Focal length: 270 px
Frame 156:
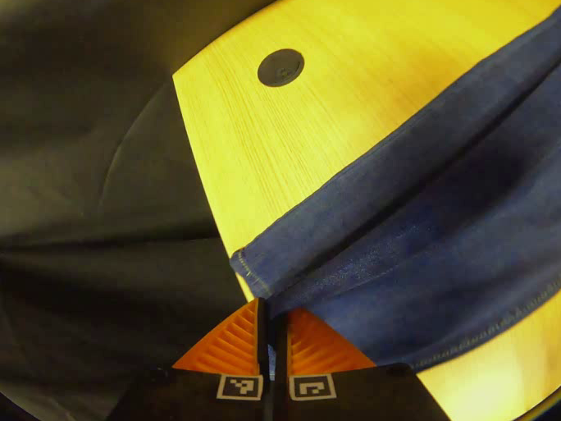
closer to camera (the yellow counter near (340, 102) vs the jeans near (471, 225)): the jeans
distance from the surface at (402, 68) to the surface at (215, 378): 9.7 inches
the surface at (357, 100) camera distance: 7.2 inches
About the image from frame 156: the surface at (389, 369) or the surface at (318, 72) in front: the surface at (389, 369)
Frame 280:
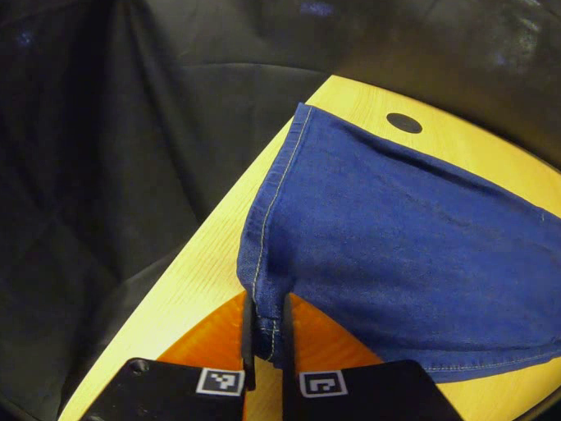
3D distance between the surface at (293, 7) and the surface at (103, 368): 18.9 inches
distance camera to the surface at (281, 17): 10.8 inches
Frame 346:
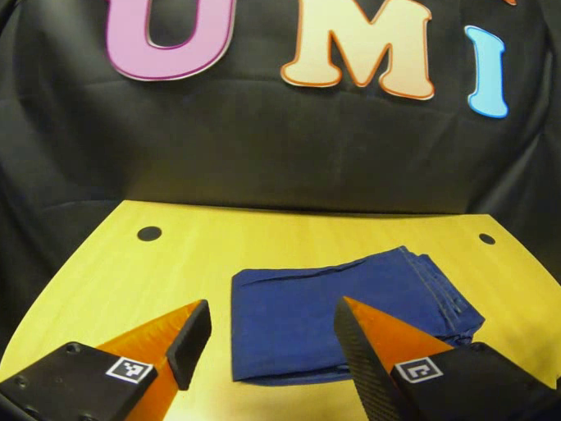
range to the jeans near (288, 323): 12.8 inches
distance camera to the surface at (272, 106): 17.6 inches
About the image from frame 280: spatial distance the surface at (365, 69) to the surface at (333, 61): 2.1 inches
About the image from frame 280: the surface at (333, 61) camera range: 12.8 inches
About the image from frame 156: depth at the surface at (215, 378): 2.6 inches
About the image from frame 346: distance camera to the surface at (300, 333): 12.2 inches
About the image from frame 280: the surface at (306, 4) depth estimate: 10.1 inches
